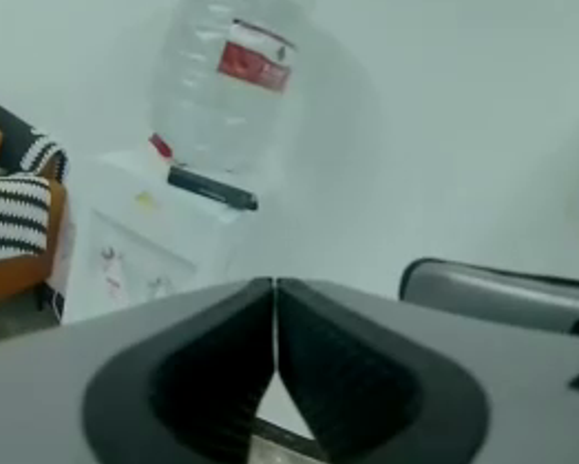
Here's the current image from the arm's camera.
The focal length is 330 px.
Let me know the depth of the spot at pixel x=118, y=74.
A: 85 cm
B: 39 cm
Answer:
A
Let me know the depth of the dispenser located at x=151, y=237.
A: 35 cm
B: 102 cm
C: 21 cm
D: 60 cm
Answer:
D
Let me know the depth of the spot at pixel x=118, y=297.
A: 34 cm
B: 16 cm
C: 70 cm
Answer:
C
Let me know the depth of the spot at pixel x=412, y=173.
A: 50 cm
B: 32 cm
C: 77 cm
Answer:
C
Let me know the depth of the spot at pixel x=314, y=29.
A: 138 cm
B: 271 cm
C: 70 cm
Answer:
C
